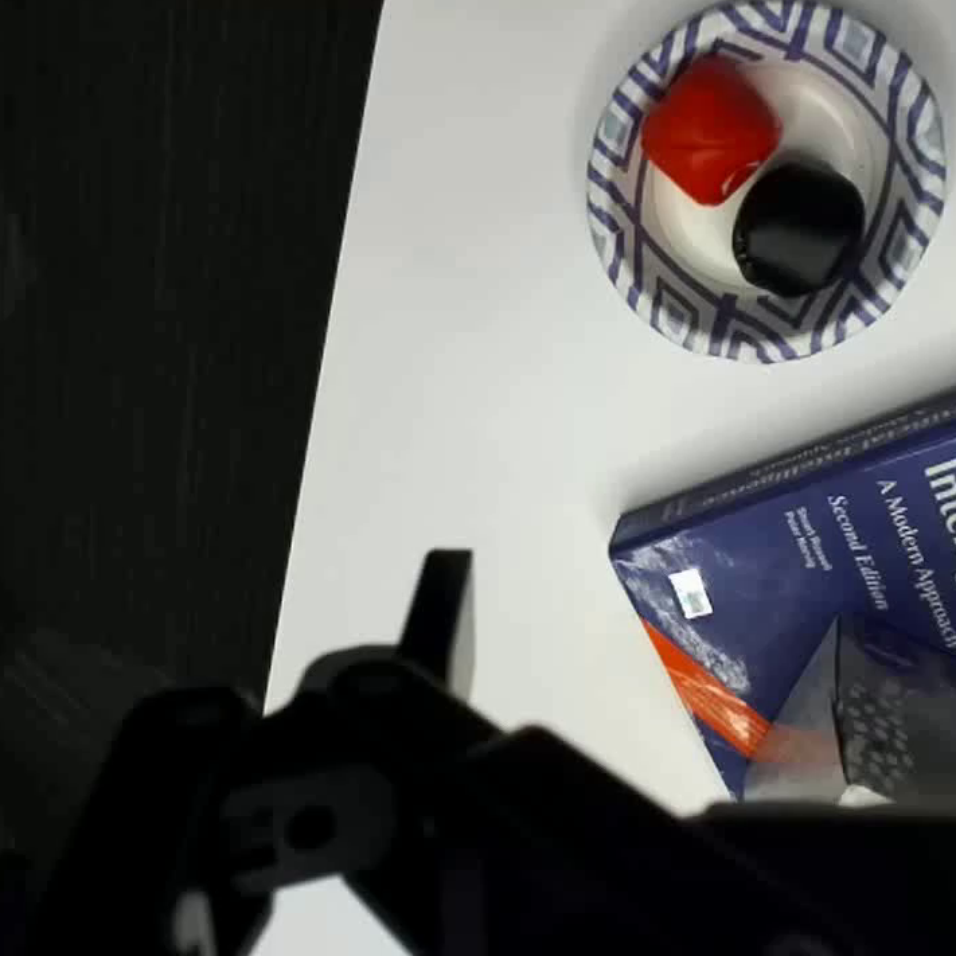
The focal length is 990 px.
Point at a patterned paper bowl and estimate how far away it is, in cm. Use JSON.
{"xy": [843, 86], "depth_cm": 42.2}
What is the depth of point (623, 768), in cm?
61.0
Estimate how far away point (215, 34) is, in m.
1.225
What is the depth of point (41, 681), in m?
1.745
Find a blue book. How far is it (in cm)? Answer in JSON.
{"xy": [873, 527], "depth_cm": 46.0}
